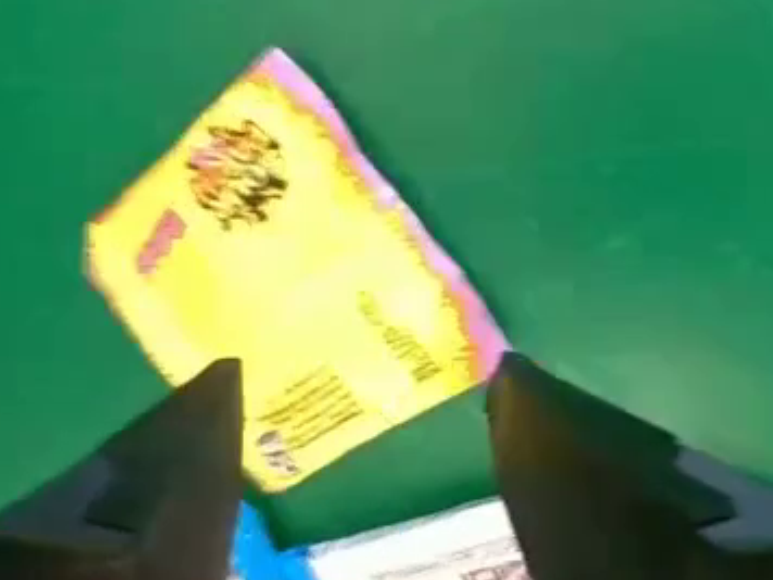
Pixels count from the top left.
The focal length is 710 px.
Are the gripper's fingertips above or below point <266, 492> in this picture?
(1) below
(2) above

2

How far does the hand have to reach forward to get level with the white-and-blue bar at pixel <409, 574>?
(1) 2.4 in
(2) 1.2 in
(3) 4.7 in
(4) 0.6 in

2

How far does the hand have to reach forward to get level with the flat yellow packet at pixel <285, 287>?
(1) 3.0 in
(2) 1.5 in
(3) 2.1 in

3

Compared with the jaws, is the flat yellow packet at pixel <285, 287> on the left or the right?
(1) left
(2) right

1

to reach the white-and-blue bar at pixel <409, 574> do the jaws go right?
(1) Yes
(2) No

1

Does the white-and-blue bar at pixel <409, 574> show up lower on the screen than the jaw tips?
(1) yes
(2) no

1

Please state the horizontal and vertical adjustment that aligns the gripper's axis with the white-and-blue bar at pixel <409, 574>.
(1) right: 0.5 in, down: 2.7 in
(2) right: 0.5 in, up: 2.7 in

1

